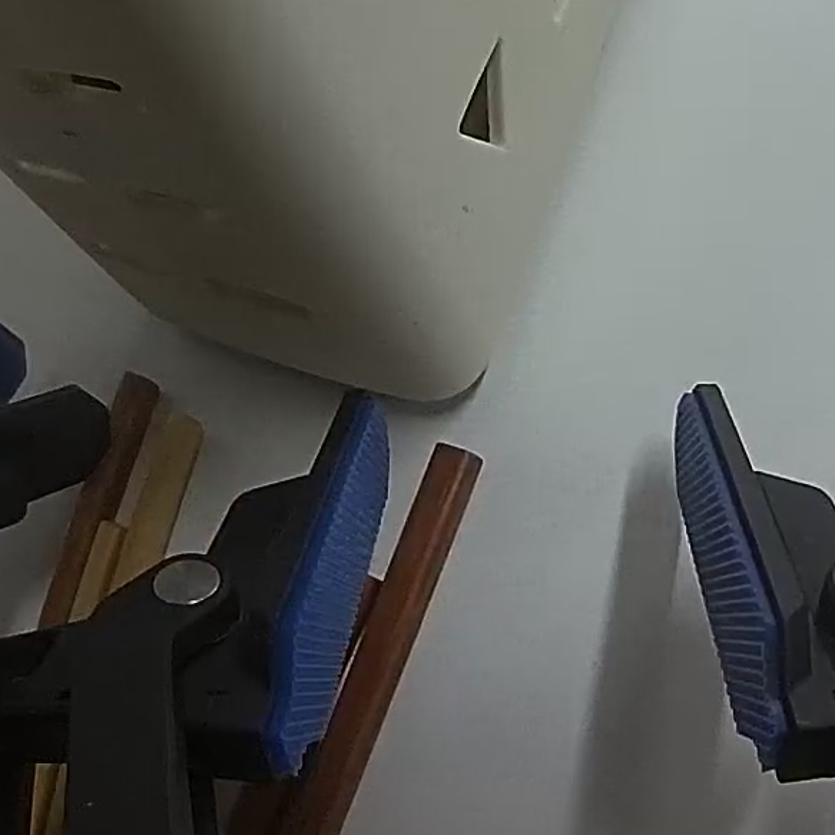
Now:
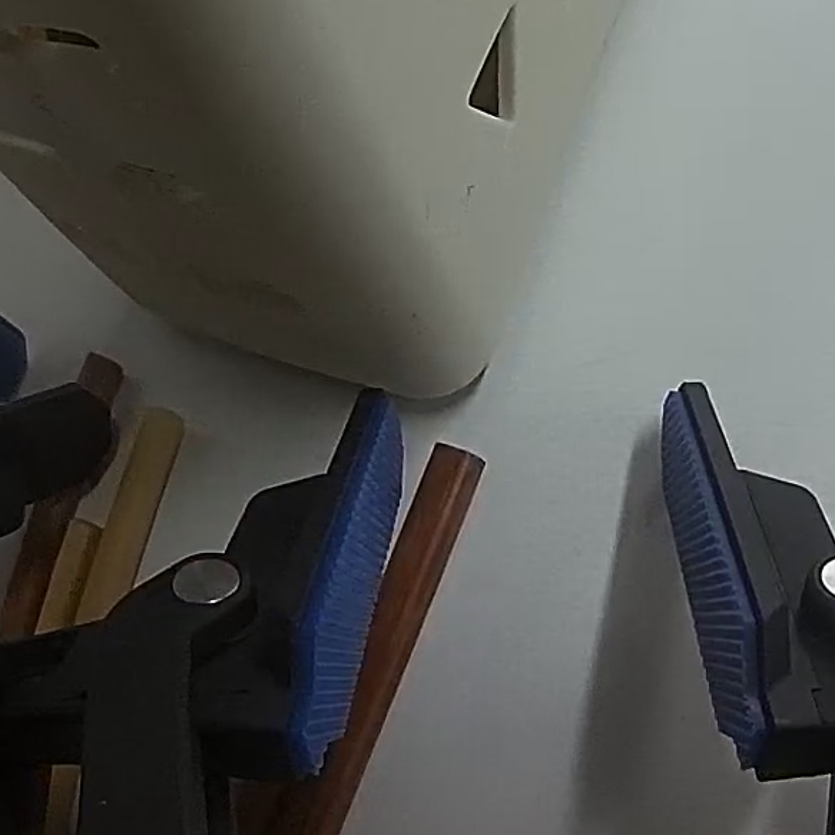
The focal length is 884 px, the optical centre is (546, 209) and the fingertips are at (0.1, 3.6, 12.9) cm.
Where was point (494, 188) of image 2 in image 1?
[489, 207]
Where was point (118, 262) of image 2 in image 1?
[137, 276]
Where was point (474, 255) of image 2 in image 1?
[471, 267]
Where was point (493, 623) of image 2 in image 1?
[494, 623]
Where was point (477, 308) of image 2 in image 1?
[475, 315]
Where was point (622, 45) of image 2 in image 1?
[615, 65]
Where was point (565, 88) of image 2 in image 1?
[557, 110]
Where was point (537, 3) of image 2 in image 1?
[525, 35]
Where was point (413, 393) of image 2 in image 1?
[414, 395]
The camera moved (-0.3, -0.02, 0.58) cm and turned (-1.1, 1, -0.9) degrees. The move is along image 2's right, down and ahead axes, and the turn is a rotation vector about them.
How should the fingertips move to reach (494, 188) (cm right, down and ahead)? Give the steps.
In image 1: (489, 207)
Lens distortion: small
With the camera's turn undone = (489, 207) rotated by (1.1, -1, 0.9) degrees = (474, 189)
Shift in x = 474 - 494 = -20 px
Pixels from centre = 474 - 546 = -72 px
Depth = (focal length × move right - pixels from centre × move ahead) / shift = (884 × (-0.3) - (-72) × 0.58) / (-20) = (-265.2 - (-41.76)) / (-20) = -223.44 / (-20) = 11.2 cm
Right of the camera = (x - centre x) × depth / focal length = (494 - 546) × 11.2 / 884 = -0.7 cm
Down from the camera = (y - centre y) × depth / focal length = (188 - 209) × 11.2 / 884 = -0.3 cm
From the fingertips = (right, down, depth) - fingertips = (-0.7, -0.3, 11.2) - (0.1, 3.6, 12.9) = (-0.8, -3.9, -1.7) cm
Between the fingers? no
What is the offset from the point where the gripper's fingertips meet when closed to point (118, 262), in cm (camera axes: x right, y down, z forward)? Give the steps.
In image 1: (137, 276)
Lens distortion: too large to triangulate
Depth ≈ 11.9 cm
Right of the camera ≈ -6.3 cm
Down from the camera ≈ 0.8 cm
From the fingertips = (right, down, depth) - fingertips = (-6.3, 0.8, 11.9) - (0.1, 3.6, 12.9) = (-6.4, -2.8, -1.0) cm
Between the fingers? no
